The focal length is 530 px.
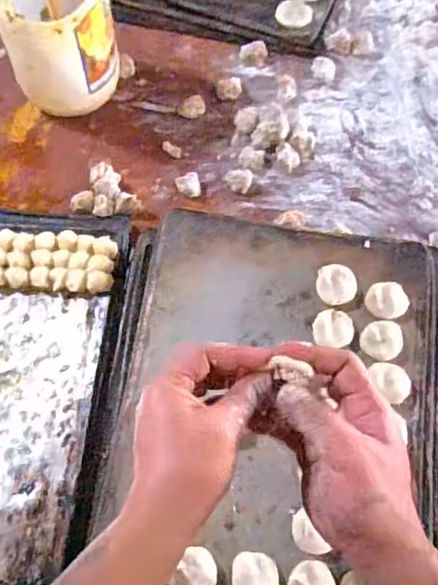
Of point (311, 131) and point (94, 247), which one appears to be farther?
point (311, 131)

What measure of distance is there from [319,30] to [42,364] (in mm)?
628

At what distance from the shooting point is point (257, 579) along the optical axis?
0.496 meters

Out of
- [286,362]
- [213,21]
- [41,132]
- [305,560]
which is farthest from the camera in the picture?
[213,21]

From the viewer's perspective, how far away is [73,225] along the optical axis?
685 mm

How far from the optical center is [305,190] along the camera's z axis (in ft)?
2.442

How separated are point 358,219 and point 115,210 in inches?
12.62

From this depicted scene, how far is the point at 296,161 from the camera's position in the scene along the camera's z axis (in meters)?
0.751

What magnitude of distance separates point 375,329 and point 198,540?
1.016 ft

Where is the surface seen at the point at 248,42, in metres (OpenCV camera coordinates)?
(0.039, -0.352, 0.814)

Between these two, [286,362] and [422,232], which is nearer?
[286,362]

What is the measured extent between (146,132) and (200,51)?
16.4 cm

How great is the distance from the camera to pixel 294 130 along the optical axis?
75.6 centimetres

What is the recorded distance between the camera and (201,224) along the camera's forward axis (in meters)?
0.712

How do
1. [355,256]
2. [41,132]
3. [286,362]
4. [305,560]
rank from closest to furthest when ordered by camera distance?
[286,362], [305,560], [355,256], [41,132]

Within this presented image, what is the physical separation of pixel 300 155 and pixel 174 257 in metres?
0.230

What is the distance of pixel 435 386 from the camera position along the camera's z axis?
0.612m

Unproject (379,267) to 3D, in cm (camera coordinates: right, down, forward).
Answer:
(19.0, -2.6, 65.4)

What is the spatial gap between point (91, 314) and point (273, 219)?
269 mm

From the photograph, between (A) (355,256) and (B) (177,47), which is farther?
(B) (177,47)

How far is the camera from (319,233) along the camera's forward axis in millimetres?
693

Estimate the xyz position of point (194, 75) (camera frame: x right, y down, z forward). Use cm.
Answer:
(-3.9, -31.5, 82.9)

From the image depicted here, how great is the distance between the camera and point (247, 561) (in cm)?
50.6
